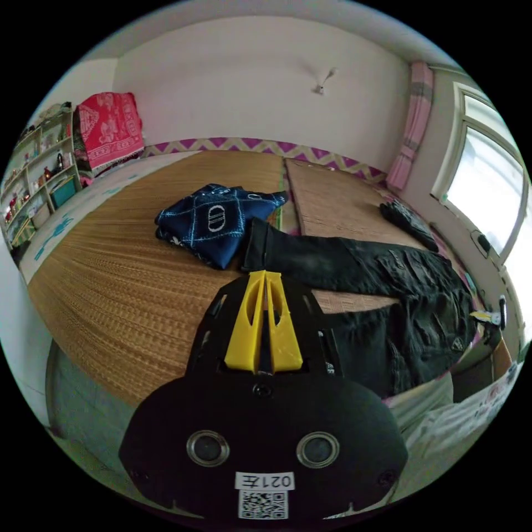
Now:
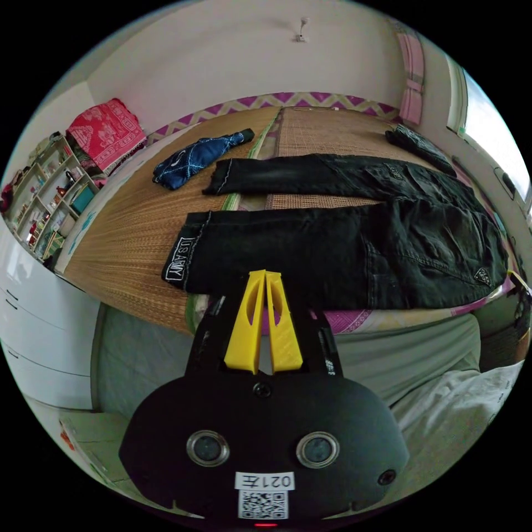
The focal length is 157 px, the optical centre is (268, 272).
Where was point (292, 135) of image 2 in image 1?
[308, 203]
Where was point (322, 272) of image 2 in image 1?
[368, 377]
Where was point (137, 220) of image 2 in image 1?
[133, 274]
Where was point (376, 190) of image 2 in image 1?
[390, 287]
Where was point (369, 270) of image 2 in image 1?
[395, 369]
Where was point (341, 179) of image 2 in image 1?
[365, 274]
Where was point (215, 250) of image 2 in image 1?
hidden
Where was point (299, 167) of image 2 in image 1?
[330, 254]
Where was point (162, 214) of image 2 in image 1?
[175, 281]
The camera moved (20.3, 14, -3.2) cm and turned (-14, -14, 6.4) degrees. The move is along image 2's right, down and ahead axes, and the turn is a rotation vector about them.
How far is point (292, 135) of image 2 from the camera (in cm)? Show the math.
Same point in image 1: (308, 203)
Lens distortion: too large to triangulate
Depth: about 61.5 cm
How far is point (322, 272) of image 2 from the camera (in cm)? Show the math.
Same point in image 1: (368, 377)
Lens distortion: too large to triangulate
Depth: about 26.6 cm
